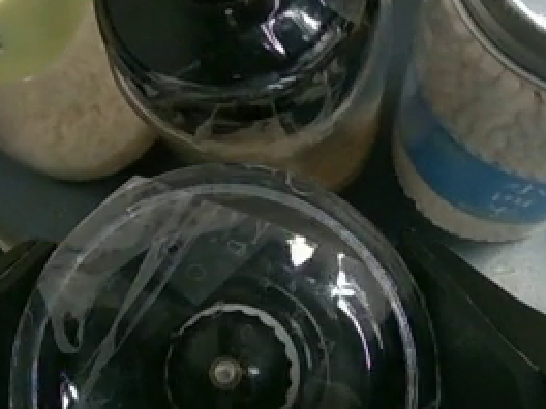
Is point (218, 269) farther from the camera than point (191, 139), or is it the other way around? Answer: That's point (191, 139).
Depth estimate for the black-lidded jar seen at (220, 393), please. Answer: Its depth is about 112mm.
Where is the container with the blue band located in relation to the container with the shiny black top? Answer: To its right
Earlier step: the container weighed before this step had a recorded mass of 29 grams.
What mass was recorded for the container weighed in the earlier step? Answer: The recorded mass was 29 grams.
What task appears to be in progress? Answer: Possibly handling or arranging containers
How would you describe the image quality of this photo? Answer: The image is somewhat soft and low in resolution, with bright reflections on the glossy surfaces.
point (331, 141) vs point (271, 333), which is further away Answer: Point (331, 141) lies farther out.
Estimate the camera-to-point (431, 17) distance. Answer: Around 141mm.
